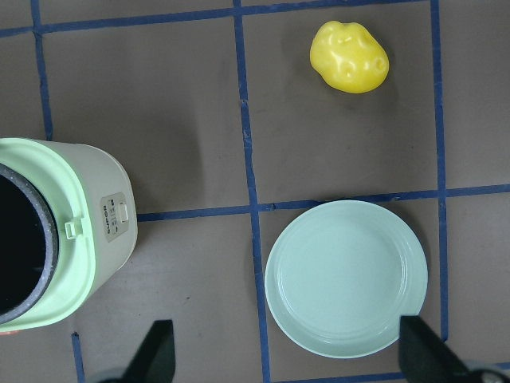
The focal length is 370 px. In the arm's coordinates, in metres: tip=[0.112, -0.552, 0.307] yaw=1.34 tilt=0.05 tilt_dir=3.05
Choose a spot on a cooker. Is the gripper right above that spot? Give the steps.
Cooker: pixel (76, 200)
Going straight down, the gripper lands at: (269, 226)
Gap right in the picture ≈ -0.164 m
Gap up in the picture ≈ 0.048 m
Picture right, in the arm's axes = (cos(yaw), sin(yaw)) = (cos(1.34), sin(1.34)) = (0.229, 0.973)
Picture up, in the arm's axes = (-sin(yaw), cos(yaw)) = (-0.973, 0.229)
Move = gap right * picture right + gap up * picture up = -0.164 * (0.229, 0.973) + 0.048 * (-0.973, 0.229) = (-0.084, -0.149) m
New position = tip + move = (0.112, -0.552) + (-0.084, -0.149) = (0.028, -0.701) m
Distance to move = sqrt((-0.084)^2 + (-0.149)^2) = 0.171 m
Lined up (within 0.02 m)? 0.171 >= 0.02, so no
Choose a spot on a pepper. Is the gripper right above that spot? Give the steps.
Pepper: pixel (350, 56)
Going straight down, the gripper lands at: (269, 226)
Gap right in the picture ≈ 0.092 m
Gap up in the picture ≈ 0.195 m
Picture right, in the arm's axes = (cos(yaw), sin(yaw)) = (cos(1.34), sin(1.34)) = (0.229, 0.973)
Picture up, in the arm's axes = (-sin(yaw), cos(yaw)) = (-0.973, 0.229)
Move = gap right * picture right + gap up * picture up = 0.092 * (0.229, 0.973) + 0.195 * (-0.973, 0.229) = (-0.169, 0.134) m
New position = tip + move = (0.112, -0.552) + (-0.169, 0.134) = (-0.057, -0.418) m
Distance to move = sqrt((-0.169)^2 + 0.134^2) = 0.216 m
Lined up (within 0.02 m)? 0.216 >= 0.02, so no
